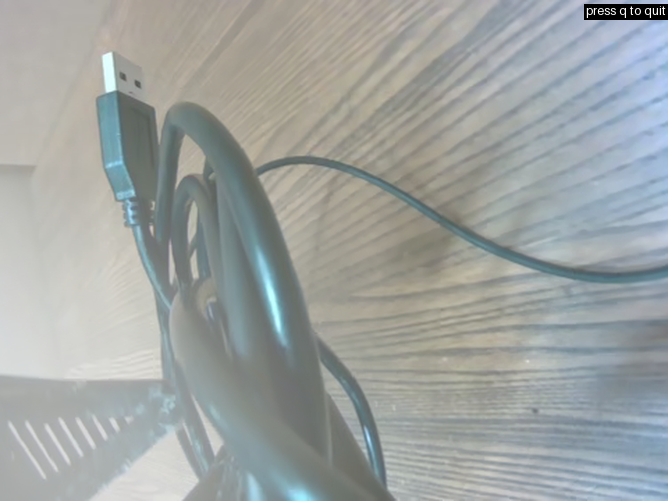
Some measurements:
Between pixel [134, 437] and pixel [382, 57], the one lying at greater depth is pixel [382, 57].
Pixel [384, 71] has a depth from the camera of 23.6 centimeters.
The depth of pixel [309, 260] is 29.2 centimeters.
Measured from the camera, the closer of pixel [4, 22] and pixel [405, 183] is pixel [405, 183].
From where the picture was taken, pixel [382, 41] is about 23.6 centimeters away.
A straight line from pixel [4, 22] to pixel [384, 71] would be 48.4 centimeters long.
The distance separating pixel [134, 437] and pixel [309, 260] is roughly 16.8 centimeters.
